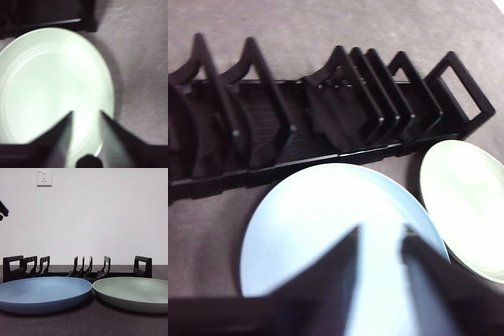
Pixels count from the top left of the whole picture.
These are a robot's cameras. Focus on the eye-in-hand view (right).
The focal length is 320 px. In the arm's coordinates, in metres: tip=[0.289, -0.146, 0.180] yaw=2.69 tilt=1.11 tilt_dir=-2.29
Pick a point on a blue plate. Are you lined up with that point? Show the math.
Blue plate: pixel (328, 219)
Where the gripper would land if lowered vertically: (282, 328)
Offset right in the image ≈ 0.026 m
Offset up in the image ≈ 0.100 m
Image right, in the arm's axes = (cos(yaw), sin(yaw)) = (cos(2.69), sin(2.69)) = (-0.900, 0.436)
Image up, in the arm's axes = (-sin(yaw), cos(yaw)) = (-0.436, -0.900)
Move = offset right × image right + offset up × image up = 0.026 × (-0.900, 0.436) + 0.100 × (-0.436, -0.900) = (-0.067, -0.079) m
New position = tip + move = (0.289, -0.146) + (-0.067, -0.079) = (0.222, -0.225) m
Length of the move = √((-0.067)² + (-0.079)²) = 0.104 m
Lined up (within 0.02 m)? 0.104 ≥ 0.02, so no
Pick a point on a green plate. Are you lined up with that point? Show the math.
Green plate: pixel (479, 205)
Where the gripper would land if lowered vertically: (282, 328)
Offset right in the image ≈ 0.237 m
Offset up in the image ≈ 0.180 m
Image right, in the arm's axes = (cos(yaw), sin(yaw)) = (cos(2.69), sin(2.69)) = (-0.900, 0.436)
Image up, in the arm's axes = (-sin(yaw), cos(yaw)) = (-0.436, -0.900)
Move = offset right × image right + offset up × image up = 0.237 × (-0.900, 0.436) + 0.180 × (-0.436, -0.900) = (-0.292, -0.059) m
New position = tip + move = (0.289, -0.146) + (-0.292, -0.059) = (-0.003, -0.205) m
Length of the move = √((-0.292)² + (-0.059)²) = 0.298 m
Lined up (within 0.02 m)? 0.298 ≥ 0.02, so no
